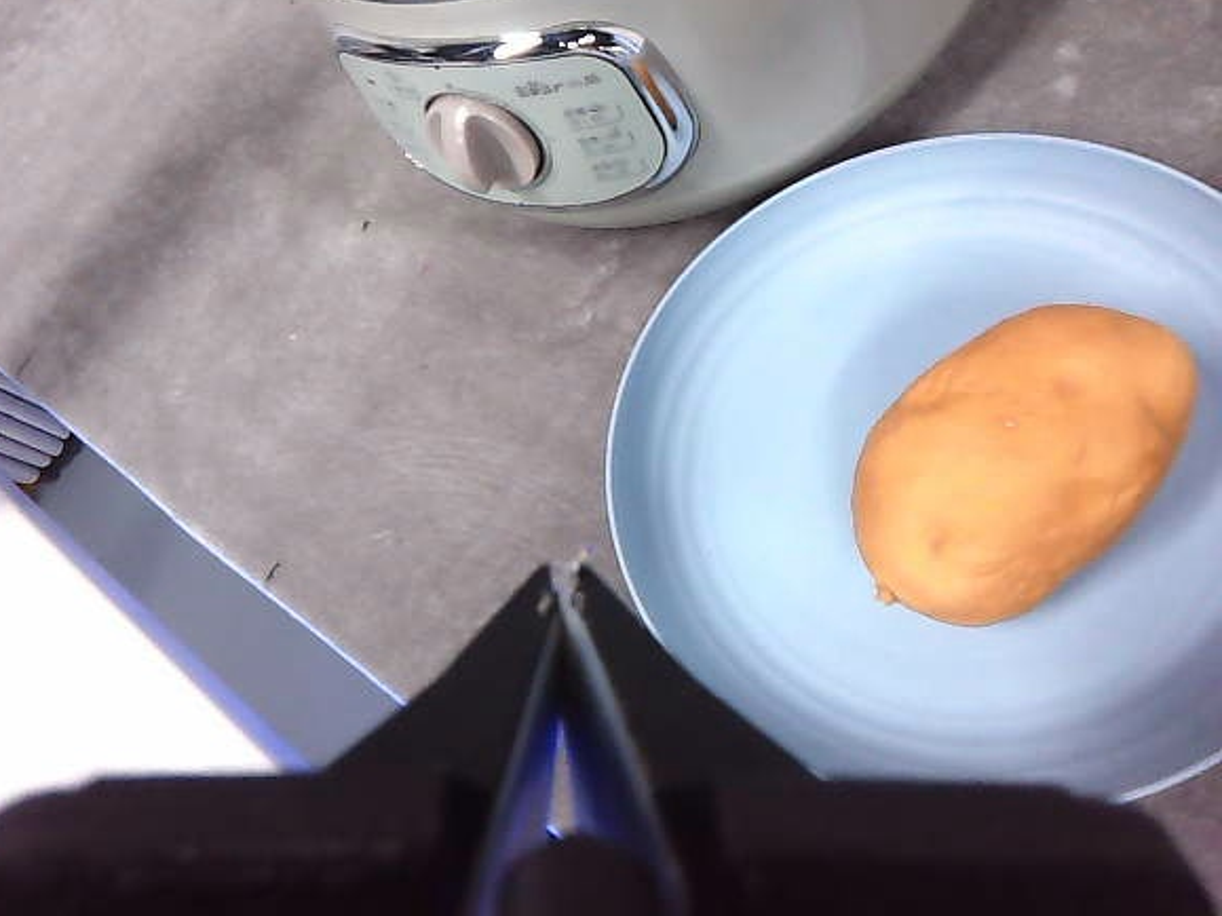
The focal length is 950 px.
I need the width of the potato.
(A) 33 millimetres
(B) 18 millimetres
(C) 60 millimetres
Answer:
C
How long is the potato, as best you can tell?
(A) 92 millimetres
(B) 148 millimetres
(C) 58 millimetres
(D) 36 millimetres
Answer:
A
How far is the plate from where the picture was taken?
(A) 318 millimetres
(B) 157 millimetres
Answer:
A
